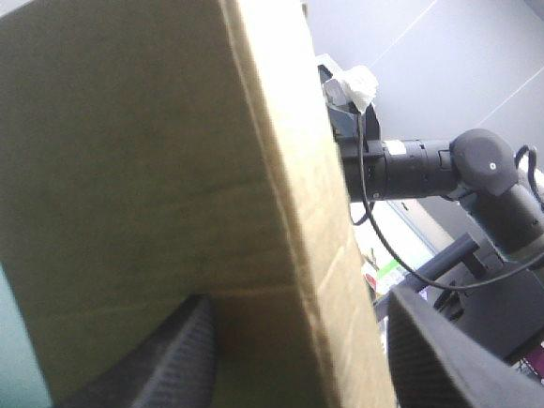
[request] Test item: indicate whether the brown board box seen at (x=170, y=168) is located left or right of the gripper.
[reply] left
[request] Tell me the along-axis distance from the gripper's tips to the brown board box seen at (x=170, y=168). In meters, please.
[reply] 0.005
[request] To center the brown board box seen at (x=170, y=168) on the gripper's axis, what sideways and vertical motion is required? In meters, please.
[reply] left: 0.032; up: 0.040
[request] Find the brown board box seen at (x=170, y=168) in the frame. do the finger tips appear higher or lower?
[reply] lower
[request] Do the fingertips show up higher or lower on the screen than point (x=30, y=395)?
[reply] higher
